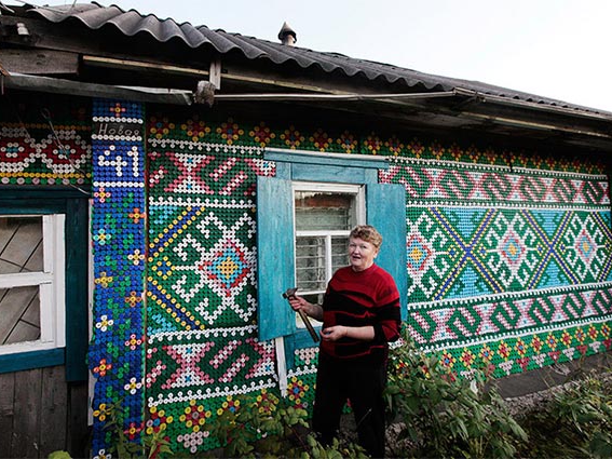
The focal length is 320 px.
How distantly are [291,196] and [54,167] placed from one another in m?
1.96

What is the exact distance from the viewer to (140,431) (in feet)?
7.80

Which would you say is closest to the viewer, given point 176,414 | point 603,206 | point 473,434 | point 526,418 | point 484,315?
point 473,434

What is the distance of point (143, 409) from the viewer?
94.7 inches

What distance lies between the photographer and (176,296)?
284 cm

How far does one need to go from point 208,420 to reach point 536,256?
15.0 feet

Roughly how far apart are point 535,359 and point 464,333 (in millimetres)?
1263

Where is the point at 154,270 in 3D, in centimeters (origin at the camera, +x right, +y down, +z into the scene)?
(-130, 35, 278)

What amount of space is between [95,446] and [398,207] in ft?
11.0

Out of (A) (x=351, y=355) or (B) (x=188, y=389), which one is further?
(B) (x=188, y=389)

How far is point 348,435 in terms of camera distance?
9.50ft

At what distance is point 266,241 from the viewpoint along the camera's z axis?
3.01 metres

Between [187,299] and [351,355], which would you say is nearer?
[351,355]

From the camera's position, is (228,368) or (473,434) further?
(228,368)

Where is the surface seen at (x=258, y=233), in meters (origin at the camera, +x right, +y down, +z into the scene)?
(-0.44, 0.04, 2.99)

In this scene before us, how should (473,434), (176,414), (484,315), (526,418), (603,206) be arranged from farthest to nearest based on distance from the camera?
1. (603,206)
2. (484,315)
3. (526,418)
4. (176,414)
5. (473,434)

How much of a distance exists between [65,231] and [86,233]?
0.48ft

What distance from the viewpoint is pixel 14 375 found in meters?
2.46

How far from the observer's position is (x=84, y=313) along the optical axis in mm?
2603

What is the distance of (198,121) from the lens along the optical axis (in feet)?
9.83

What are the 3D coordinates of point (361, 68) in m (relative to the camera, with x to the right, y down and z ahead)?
(0.49, -1.45, 2.90)

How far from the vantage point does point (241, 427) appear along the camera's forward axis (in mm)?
2125

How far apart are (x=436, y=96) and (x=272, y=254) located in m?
2.05
